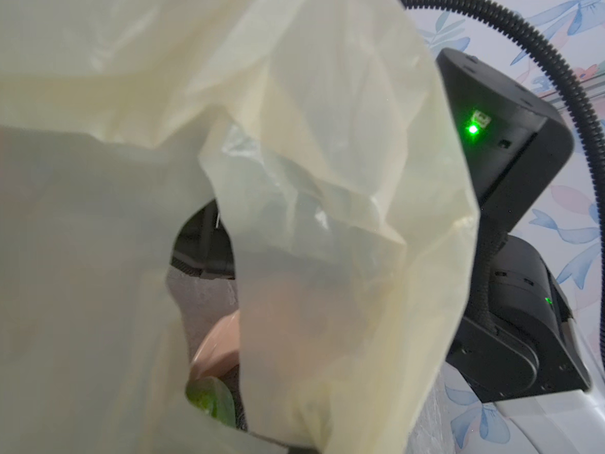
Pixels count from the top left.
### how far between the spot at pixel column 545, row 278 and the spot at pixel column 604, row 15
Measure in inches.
24.1

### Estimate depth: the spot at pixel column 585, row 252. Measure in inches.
26.6

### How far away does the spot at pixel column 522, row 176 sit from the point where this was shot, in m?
0.126

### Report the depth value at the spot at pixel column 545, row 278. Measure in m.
0.190

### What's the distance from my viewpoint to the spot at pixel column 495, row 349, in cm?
16.7

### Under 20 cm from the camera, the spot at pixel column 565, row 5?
No.

